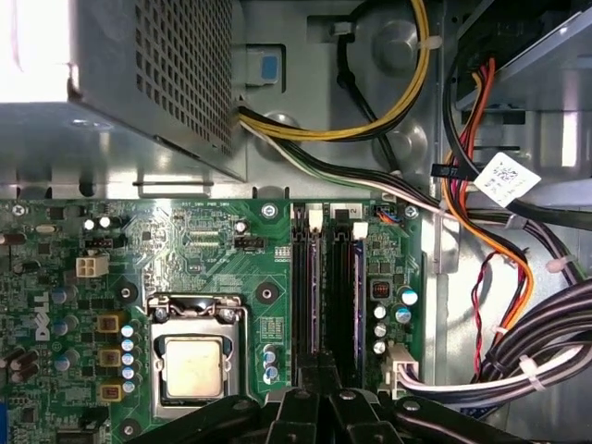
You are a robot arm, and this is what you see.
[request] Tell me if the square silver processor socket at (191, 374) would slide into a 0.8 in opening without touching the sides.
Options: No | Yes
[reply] No
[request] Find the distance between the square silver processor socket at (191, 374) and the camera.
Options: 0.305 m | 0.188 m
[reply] 0.188 m
